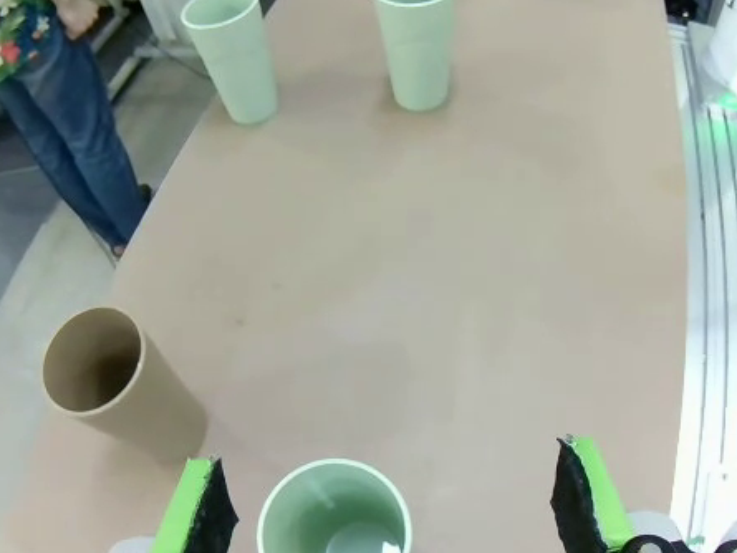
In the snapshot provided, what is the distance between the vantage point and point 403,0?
2.084 ft

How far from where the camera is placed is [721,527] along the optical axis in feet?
1.751

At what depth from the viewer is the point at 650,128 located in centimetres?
66.2

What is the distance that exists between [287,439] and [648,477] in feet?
1.043

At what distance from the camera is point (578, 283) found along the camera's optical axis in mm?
564

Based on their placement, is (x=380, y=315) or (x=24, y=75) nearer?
(x=380, y=315)

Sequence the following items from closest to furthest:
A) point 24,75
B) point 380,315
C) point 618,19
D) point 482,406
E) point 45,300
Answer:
point 482,406
point 380,315
point 618,19
point 24,75
point 45,300

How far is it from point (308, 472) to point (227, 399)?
22.1 centimetres

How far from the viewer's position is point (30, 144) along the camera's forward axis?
4.335 feet

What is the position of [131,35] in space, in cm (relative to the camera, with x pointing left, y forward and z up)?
(107.8, 247.5, 112.1)

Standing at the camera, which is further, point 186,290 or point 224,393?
point 186,290

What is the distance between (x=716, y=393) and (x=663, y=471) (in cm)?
23.2

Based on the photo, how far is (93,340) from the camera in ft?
1.415

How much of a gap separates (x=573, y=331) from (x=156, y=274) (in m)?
0.432

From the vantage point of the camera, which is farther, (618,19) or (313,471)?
(618,19)

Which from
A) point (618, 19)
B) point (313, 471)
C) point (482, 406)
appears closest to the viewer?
point (313, 471)

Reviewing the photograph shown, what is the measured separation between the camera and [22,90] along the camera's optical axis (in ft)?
3.895

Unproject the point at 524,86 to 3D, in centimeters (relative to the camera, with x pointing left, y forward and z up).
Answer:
(-19.7, 71.6, 23.8)

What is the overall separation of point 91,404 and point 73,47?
101.1 centimetres

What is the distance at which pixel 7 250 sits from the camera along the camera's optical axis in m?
1.877

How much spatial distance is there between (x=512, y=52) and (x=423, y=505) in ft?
1.909

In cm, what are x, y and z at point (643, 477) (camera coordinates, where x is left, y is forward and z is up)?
(-23.7, 45.8, -17.0)

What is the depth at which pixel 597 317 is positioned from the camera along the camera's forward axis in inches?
21.39
